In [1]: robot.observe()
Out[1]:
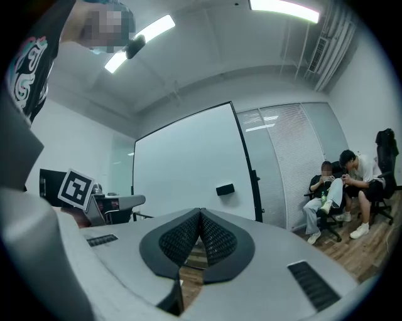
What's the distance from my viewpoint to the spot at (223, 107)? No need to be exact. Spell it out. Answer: twenty-eight inches
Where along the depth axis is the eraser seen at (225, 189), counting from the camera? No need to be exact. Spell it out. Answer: twenty-two inches
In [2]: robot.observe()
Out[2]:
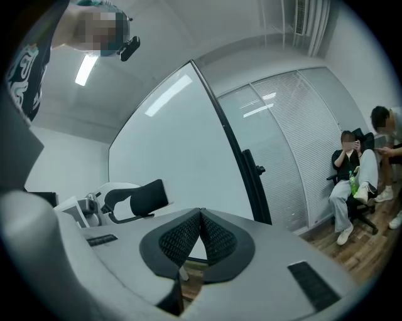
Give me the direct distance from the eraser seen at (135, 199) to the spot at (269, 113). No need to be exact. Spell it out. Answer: sixty-six inches
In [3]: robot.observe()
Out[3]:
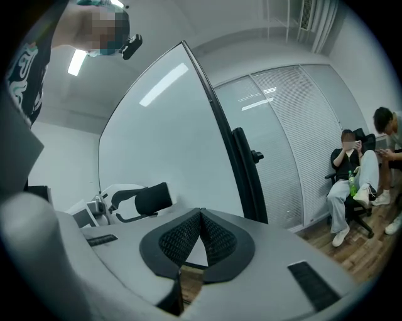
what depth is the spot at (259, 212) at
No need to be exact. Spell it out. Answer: five inches
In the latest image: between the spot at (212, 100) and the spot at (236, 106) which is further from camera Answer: the spot at (236, 106)
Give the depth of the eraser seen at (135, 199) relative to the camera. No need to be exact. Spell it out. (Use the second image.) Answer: seven inches
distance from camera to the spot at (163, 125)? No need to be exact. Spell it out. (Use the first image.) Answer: ninety-one inches
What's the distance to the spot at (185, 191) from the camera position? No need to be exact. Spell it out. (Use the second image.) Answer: eleven inches
